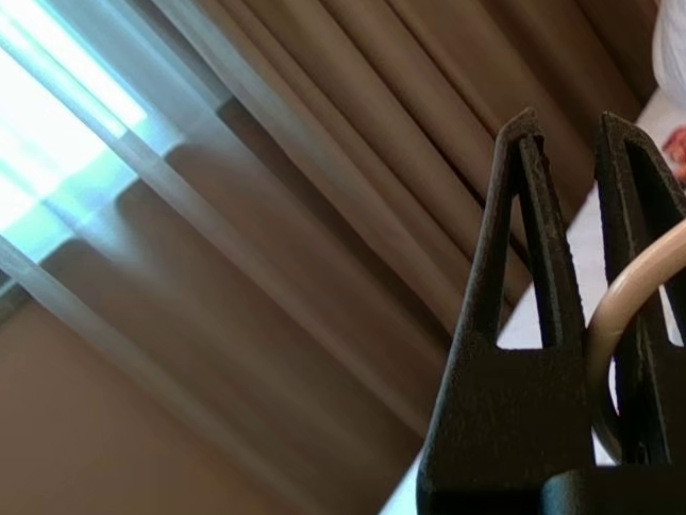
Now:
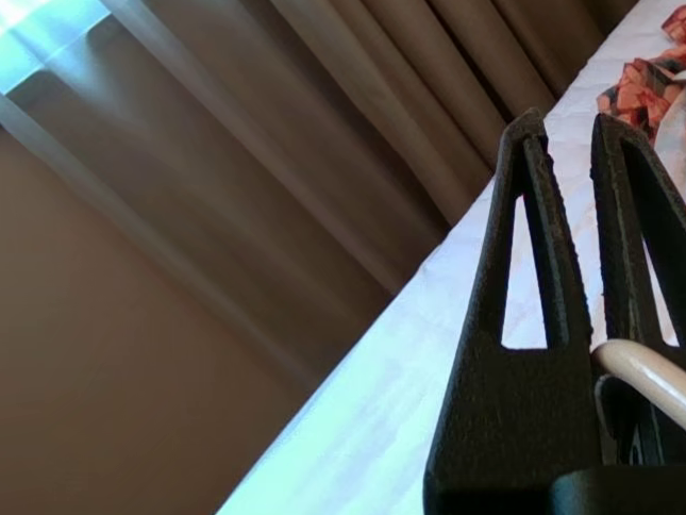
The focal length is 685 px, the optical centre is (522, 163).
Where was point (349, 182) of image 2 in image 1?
[366, 323]
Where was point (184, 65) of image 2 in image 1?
[207, 222]
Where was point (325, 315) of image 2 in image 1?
[349, 464]
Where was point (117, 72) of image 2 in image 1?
[144, 234]
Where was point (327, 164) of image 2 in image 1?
[344, 307]
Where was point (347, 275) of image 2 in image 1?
[375, 420]
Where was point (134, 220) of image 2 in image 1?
[159, 380]
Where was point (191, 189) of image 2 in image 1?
[214, 344]
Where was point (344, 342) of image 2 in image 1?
[369, 491]
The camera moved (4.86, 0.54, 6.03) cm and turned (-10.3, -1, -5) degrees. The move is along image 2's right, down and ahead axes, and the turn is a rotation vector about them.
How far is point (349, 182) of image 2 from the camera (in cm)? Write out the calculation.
Match in image 1: (366, 323)
Lens distortion: small
With the camera's turn undone = (366, 323) rotated by (10.3, 1, 5) degrees = (374, 184)
Parallax in x = 374 - 349 = 25 px
Pixels from centre = 374 - 522 = -148 px
Depth = (focal length · move right - pixels from centre · move ahead) / parallax = (685 · 4.86 - (-148) · 6.03) / 25 = (3329.1 - (-892.44)) / 25 = 4221.54 / 25 = 168.9 cm
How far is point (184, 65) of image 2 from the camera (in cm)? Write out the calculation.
Match in image 1: (207, 222)
Lens distortion: small
With the camera's turn undone = (207, 222) rotated by (10.3, 1, 5) degrees = (222, 72)
Parallax in x = 222 - 184 = 38 px
Pixels from centre = 222 - 522 = -300 px
Depth = (focal length · move right - pixels from centre · move ahead) / parallax = (685 · 4.86 - (-300) · 6.03) / 38 = (3329.1 - (-1809)) / 38 = 5138.1 / 38 = 135.2 cm
